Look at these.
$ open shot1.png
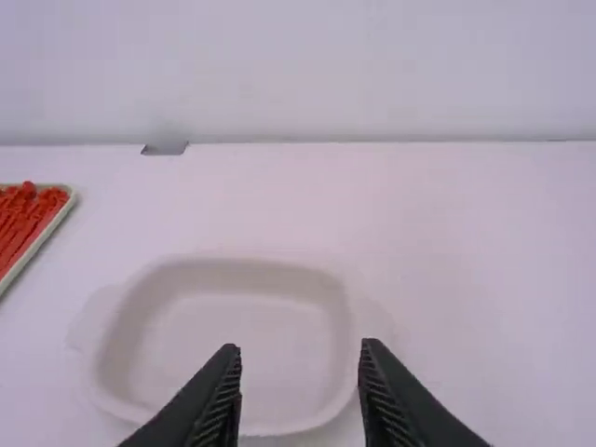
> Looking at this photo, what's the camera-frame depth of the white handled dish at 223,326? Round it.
The white handled dish at 223,326 has a depth from the camera of 31 cm.
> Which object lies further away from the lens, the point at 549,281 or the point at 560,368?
Of the point at 549,281 and the point at 560,368, the more distant from the viewpoint is the point at 549,281.
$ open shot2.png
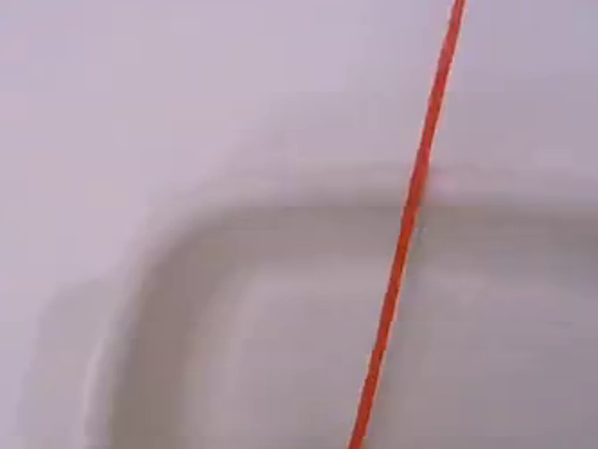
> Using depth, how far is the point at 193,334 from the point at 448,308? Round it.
Between the point at 193,334 and the point at 448,308, the distance is 9 cm.
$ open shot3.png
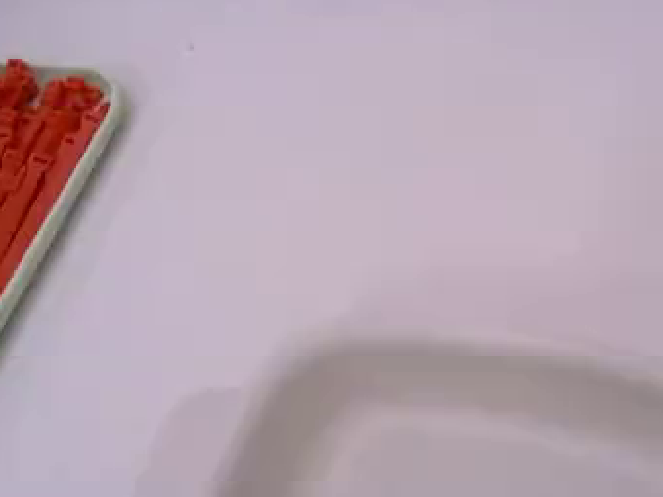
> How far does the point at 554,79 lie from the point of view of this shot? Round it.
In this image, the depth of the point at 554,79 is roughly 38 cm.
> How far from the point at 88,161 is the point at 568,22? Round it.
Between the point at 568,22 and the point at 88,161, the distance is 26 cm.
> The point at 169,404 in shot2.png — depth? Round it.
As far as I can tell, the point at 169,404 in shot2.png is 24 cm from the camera.
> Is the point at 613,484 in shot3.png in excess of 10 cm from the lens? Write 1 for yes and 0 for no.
1
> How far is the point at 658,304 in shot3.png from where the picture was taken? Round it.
The point at 658,304 in shot3.png lies at roughly 30 cm from the camera.
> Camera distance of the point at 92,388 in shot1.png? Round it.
Along the camera's viewing axis, the point at 92,388 in shot1.png is 24 cm out.
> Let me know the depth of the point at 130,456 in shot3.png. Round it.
Seen from the camera, the point at 130,456 in shot3.png lies at a depth of 32 cm.
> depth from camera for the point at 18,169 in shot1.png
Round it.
The distance from the camera to the point at 18,169 in shot1.png is 52 cm.
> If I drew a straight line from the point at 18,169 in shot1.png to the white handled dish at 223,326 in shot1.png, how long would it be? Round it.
The distance separating the point at 18,169 in shot1.png and the white handled dish at 223,326 in shot1.png is roughly 43 cm.
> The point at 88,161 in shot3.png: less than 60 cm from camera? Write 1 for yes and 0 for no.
1
